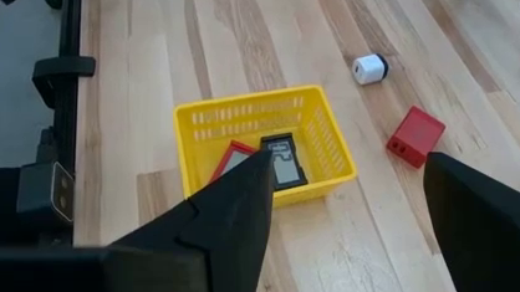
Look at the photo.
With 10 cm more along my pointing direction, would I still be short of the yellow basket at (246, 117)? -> yes
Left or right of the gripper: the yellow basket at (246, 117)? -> Should be left.
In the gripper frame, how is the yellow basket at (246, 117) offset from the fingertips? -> It's 8.2 cm to the left, 11.0 cm down and 29.5 cm forward.
